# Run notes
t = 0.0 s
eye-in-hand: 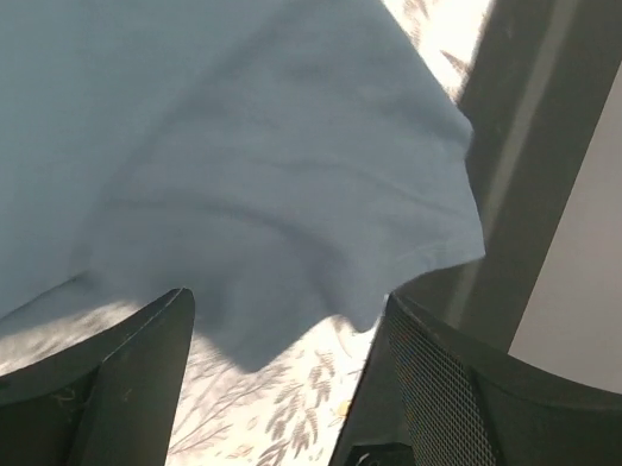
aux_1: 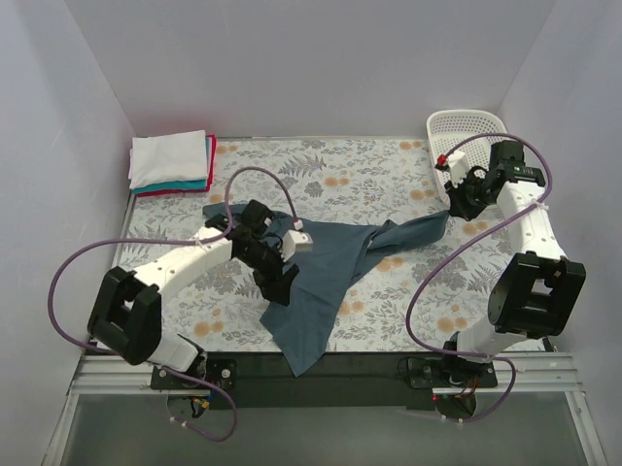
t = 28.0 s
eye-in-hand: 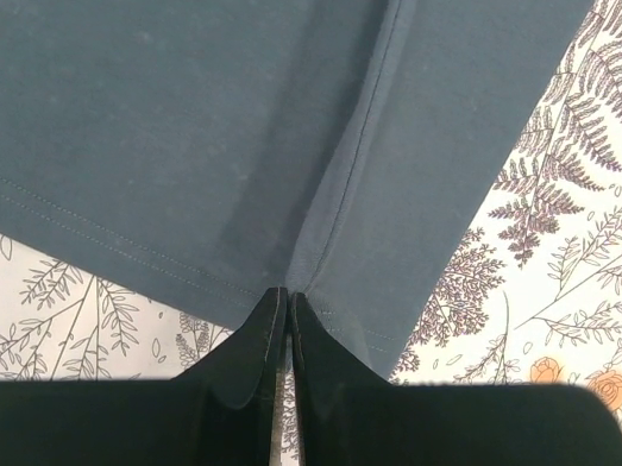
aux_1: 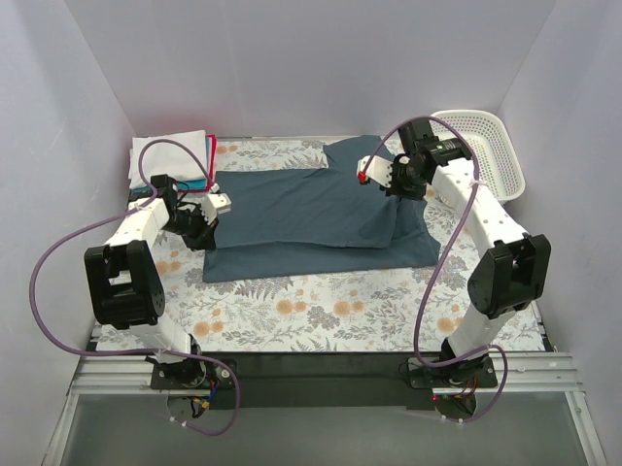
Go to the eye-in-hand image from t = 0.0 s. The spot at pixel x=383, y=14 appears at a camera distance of two hundred twenty-three millimetres.
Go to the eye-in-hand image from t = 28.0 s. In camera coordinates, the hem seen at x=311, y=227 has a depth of two hundred five millimetres.
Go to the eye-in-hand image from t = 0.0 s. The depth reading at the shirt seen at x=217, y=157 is two hundred nine millimetres.
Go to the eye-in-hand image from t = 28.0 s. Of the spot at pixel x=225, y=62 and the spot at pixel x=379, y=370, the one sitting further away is the spot at pixel x=379, y=370.
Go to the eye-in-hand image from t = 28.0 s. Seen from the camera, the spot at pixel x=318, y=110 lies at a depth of one hundred ninety-five millimetres.
